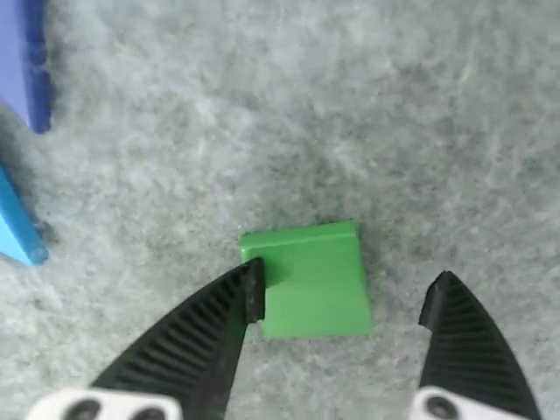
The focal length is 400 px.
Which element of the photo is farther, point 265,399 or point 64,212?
point 265,399

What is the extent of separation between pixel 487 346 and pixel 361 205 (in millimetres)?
51

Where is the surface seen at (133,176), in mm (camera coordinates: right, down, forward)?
(-44, -9, 123)

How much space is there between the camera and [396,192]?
0.12 m

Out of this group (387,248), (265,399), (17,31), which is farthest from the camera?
(265,399)

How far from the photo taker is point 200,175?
122 mm

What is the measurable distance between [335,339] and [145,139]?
0.10m

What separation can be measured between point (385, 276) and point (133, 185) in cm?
8.7

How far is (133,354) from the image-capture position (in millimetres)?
85

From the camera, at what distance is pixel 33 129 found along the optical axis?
0.12 meters

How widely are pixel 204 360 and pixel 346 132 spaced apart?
71 mm

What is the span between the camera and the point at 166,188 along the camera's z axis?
0.12 meters

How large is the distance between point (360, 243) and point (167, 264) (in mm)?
65

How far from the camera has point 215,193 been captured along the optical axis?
0.12 metres

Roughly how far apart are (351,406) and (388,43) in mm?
136

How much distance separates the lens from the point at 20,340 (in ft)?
0.50

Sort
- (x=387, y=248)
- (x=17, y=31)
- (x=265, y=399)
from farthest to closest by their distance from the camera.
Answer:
(x=265, y=399), (x=387, y=248), (x=17, y=31)

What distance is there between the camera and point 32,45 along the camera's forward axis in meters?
0.11

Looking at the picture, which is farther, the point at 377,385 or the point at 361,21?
the point at 377,385

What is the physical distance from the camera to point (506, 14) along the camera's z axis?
3.99 inches

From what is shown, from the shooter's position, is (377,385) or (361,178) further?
(377,385)

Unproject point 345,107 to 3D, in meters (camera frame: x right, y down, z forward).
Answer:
(0.020, -0.028, 0.112)

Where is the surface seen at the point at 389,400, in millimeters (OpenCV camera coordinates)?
(45, 77, 158)
